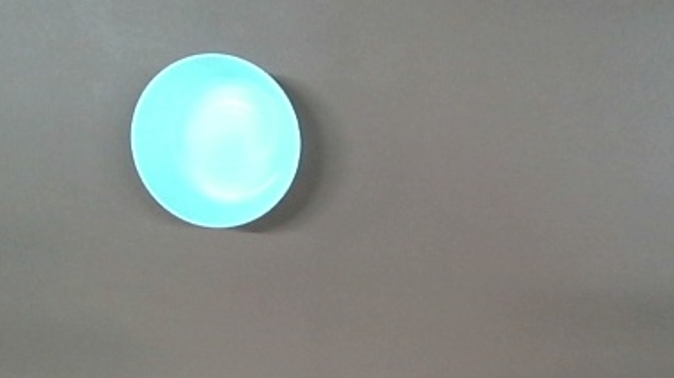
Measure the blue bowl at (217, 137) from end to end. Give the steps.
Actual size ~ 12.2 cm
Opposite edges: (153, 78), (278, 202)
Size in pixels = sqrt((278 - 153)**2 + (202 - 78)**2) = 176 px
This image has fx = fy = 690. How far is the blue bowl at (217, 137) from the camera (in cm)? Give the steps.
Distance from the camera = focal length * actual size / size in pixels = 690 * 12.2 / 176 = 47.8 cm
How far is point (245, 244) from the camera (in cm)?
53.6
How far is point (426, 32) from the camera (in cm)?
49.5
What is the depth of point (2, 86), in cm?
52.1
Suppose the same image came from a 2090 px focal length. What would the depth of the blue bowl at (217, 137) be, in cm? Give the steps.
Distance from the camera = focal length * actual size / size in pixels = 2090 * 12.2 / 176 = 144.9 cm
